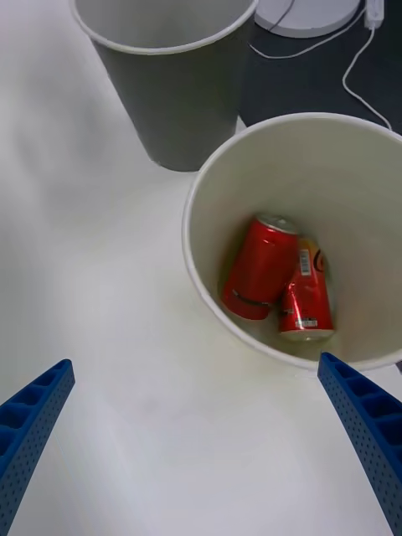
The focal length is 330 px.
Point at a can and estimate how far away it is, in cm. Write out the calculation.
Position in the image: (268, 254)
Opposite edges: (242, 316), (284, 219)
Apparent span = √((284 - 242)² + (316 - 219)²) = 106 px
Actual span ≈ 12.4 cm
Distance = focal length · actual span / apparent span = 330 · 12.4 / 106 = 38.6 cm
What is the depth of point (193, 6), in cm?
42.6
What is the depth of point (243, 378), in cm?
42.6
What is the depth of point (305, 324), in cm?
37.7
